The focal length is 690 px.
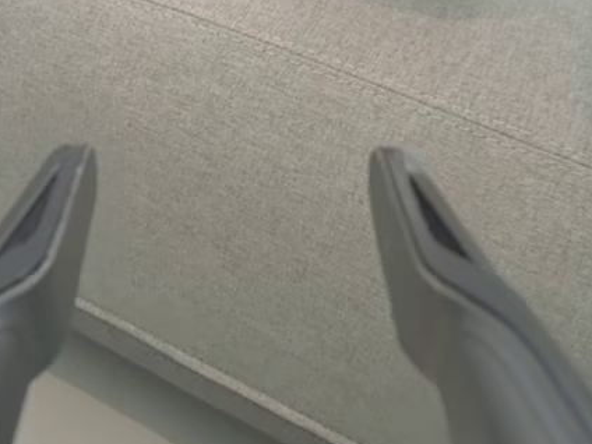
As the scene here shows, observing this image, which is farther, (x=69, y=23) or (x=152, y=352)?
(x=152, y=352)

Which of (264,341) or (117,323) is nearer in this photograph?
(264,341)

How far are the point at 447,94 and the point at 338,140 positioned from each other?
55 millimetres

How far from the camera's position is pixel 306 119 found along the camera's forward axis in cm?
33.0

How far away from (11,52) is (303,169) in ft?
0.592

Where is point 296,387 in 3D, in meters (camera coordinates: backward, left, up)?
(-0.415, 0.000, -0.095)

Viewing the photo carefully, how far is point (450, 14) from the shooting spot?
13.74 inches

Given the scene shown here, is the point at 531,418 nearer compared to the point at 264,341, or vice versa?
the point at 531,418

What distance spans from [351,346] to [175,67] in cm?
17.2

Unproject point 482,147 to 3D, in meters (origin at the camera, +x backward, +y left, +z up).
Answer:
(-0.321, -0.084, 0.035)

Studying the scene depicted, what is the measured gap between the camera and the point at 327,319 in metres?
0.371

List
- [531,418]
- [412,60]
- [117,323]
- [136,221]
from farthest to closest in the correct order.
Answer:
[117,323] → [136,221] → [412,60] → [531,418]

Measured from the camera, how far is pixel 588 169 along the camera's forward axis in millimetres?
317

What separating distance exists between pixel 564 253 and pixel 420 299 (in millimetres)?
252

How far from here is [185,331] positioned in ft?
1.395

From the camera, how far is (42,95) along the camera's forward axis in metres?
0.366

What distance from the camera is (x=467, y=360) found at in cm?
8.0

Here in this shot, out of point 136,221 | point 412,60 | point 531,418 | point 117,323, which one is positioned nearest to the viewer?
point 531,418

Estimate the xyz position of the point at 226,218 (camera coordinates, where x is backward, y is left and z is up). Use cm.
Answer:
(-35.9, 3.6, 0.2)

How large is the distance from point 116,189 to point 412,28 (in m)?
0.180

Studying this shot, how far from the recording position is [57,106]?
36.4 cm

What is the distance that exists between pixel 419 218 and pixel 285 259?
0.267m

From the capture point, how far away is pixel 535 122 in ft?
1.058
